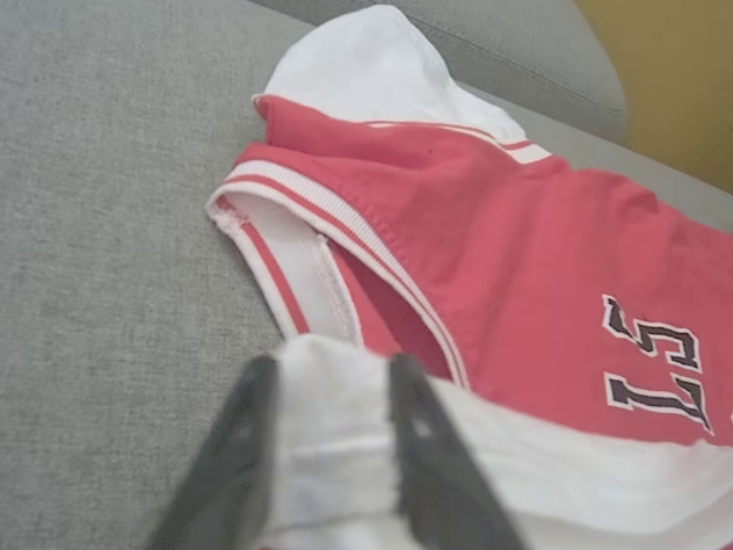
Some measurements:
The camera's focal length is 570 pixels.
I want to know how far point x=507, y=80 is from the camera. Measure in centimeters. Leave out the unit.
55.7
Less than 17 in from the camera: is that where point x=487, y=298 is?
yes
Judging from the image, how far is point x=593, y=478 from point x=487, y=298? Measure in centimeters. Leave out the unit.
7.5
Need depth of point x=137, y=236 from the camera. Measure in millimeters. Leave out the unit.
154
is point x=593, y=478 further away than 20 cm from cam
no
